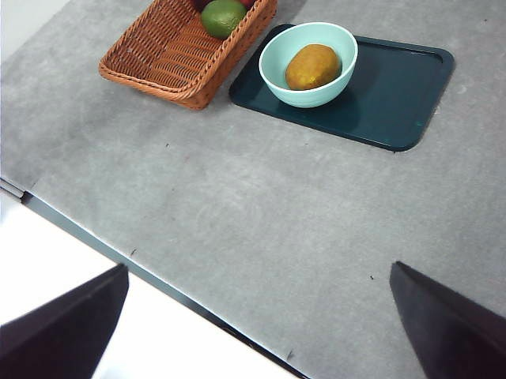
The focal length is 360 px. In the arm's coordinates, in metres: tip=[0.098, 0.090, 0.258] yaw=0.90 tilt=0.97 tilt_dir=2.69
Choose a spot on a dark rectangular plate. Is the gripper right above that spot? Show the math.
Dark rectangular plate: pixel (394, 94)
Spot straight below the gripper: (339, 362)
Gap right in the image ≈ 0.103 m
Gap up in the image ≈ 0.296 m
Image right, in the arm's axes = (cos(yaw), sin(yaw)) = (cos(0.90), sin(0.90)) = (0.622, 0.783)
Image up, in the arm's axes = (-sin(yaw), cos(yaw)) = (-0.783, 0.622)
Move = gap right * image right + gap up * image up = 0.103 * (0.622, 0.783) + 0.296 * (-0.783, 0.622) = (-0.168, 0.265) m
Target = tip + move = (0.098, 0.090) + (-0.168, 0.265) = (-0.070, 0.355) m
Length of the move = sqrt((-0.168)^2 + 0.265^2) = 0.314 m
Lined up (within 0.02 m)? 0.314 >= 0.02, so no
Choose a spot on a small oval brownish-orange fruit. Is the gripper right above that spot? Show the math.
Small oval brownish-orange fruit: pixel (313, 65)
Spot straight below the gripper: (339, 362)
Gap right in the image ≈ 0.013 m (as if seen from straight overhead; perspective puts the point's pixel left of the landing spot)
Gap up in the image ≈ 0.322 m
Image right, in the arm's axes = (cos(yaw), sin(yaw)) = (cos(0.90), sin(0.90)) = (0.622, 0.783)
Image up, in the arm's axes = (-sin(yaw), cos(yaw)) = (-0.783, 0.622)
Move = gap right * image right + gap up * image up = 0.013 * (0.622, 0.783) + 0.322 * (-0.783, 0.622) = (-0.244, 0.210) m
Target = tip + move = (0.098, 0.090) + (-0.244, 0.210) = (-0.146, 0.300) m
Length of the move = sqrt((-0.244)^2 + 0.210^2) = 0.322 m
Lined up (within 0.02 m)? 0.322 >= 0.02, so no
